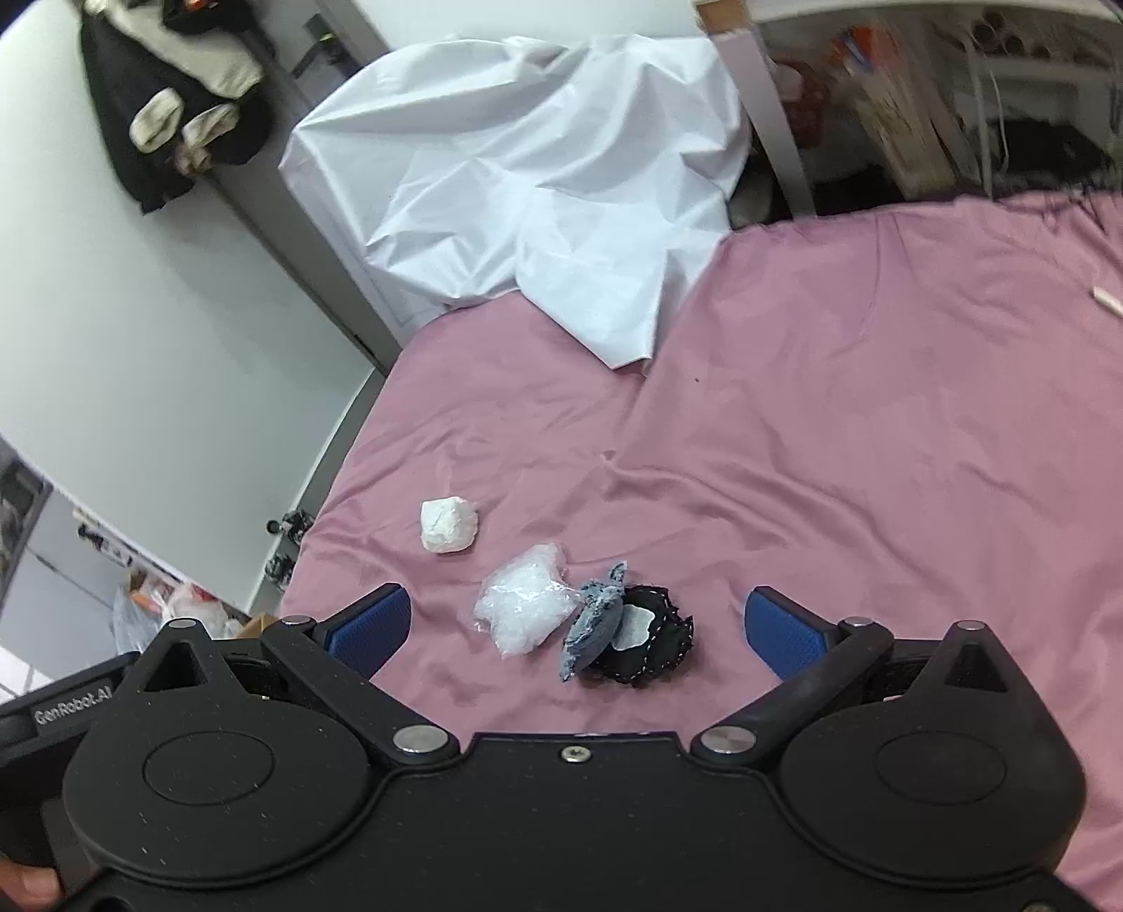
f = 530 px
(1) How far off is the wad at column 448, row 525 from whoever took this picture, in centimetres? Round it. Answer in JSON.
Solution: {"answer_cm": 39}
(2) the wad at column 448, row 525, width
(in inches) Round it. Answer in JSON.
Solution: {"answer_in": 2}
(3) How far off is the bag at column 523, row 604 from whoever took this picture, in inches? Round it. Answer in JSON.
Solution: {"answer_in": 12}
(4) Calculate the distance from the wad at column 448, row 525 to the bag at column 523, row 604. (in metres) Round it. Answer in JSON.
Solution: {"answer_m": 0.12}
